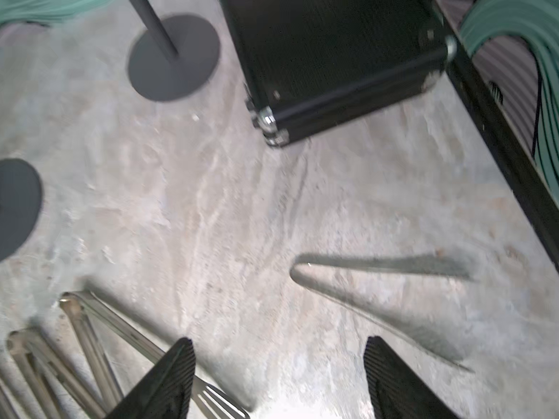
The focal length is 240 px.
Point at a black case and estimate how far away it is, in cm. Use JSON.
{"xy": [333, 59], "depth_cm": 26.3}
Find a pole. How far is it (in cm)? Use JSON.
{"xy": [154, 24], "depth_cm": 31.0}
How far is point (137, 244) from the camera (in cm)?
30.0
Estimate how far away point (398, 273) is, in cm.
25.9
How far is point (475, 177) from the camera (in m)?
0.28
